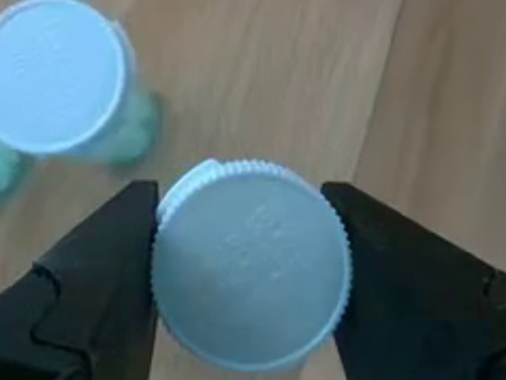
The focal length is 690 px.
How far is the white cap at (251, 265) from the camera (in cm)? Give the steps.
True size ~ 2.6 cm
Opposite edges: (248, 370), (255, 163)
Size in pixels = sqrt((255 - 248)**2 + (370 - 163)**2) = 207 px
Depth = focal length * true size / size in pixels = 690 * 2.6 / 207 = 8.7 cm
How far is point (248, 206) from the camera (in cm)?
8.9
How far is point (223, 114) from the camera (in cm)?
17.2
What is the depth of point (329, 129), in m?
0.170
